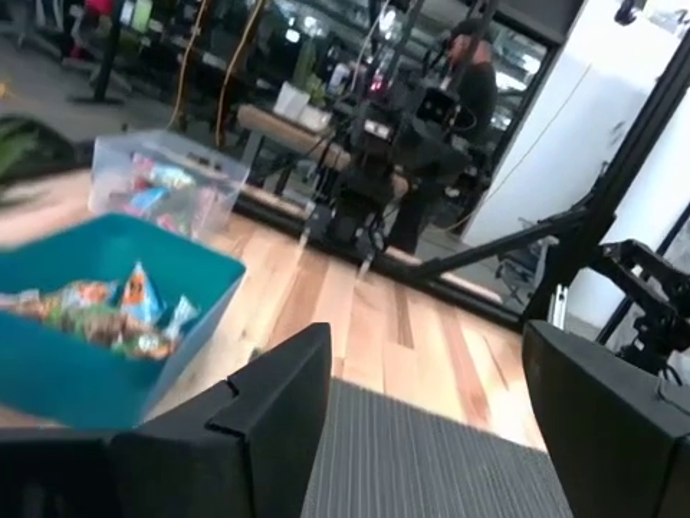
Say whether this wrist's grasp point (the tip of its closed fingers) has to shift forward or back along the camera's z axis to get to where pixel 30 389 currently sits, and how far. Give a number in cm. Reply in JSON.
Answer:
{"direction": "forward", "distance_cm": 17.3}

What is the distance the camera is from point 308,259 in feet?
2.32

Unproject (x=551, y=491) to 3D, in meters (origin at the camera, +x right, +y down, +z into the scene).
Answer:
(0.193, 0.218, 0.415)

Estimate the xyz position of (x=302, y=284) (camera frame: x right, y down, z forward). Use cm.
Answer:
(-5.4, 3.3, 61.6)

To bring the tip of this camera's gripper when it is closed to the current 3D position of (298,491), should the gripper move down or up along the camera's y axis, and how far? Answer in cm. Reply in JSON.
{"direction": "down", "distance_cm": 2.1}

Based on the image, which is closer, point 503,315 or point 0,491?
point 0,491

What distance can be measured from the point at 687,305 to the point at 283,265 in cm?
69.5

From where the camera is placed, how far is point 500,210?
4.28 metres

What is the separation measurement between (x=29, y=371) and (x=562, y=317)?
70.7cm

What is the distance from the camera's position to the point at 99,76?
4267 millimetres

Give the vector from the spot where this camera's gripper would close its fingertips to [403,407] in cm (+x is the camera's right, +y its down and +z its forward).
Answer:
(3.7, 12.4, 33.9)

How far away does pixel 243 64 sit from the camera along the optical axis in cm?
402.0

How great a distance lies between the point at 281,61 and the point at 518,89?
6.962 ft

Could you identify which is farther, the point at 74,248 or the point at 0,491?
the point at 74,248

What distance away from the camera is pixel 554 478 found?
1.428ft

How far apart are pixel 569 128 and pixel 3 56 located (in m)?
4.96

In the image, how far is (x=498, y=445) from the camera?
450 millimetres

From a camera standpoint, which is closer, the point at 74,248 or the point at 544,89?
the point at 74,248

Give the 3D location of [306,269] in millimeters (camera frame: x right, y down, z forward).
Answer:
(-52, 15, 670)

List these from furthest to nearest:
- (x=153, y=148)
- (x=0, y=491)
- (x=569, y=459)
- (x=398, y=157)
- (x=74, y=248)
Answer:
(x=153, y=148)
(x=398, y=157)
(x=74, y=248)
(x=569, y=459)
(x=0, y=491)

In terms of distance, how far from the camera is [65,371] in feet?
0.89

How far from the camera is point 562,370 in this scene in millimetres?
83

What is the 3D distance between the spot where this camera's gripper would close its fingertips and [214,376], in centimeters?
31.3

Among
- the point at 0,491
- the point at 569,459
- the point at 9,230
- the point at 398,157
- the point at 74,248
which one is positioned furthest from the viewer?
the point at 398,157

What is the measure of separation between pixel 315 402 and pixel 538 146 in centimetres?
450.9

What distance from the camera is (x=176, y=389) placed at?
1.167 feet

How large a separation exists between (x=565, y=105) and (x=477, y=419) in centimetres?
424.4
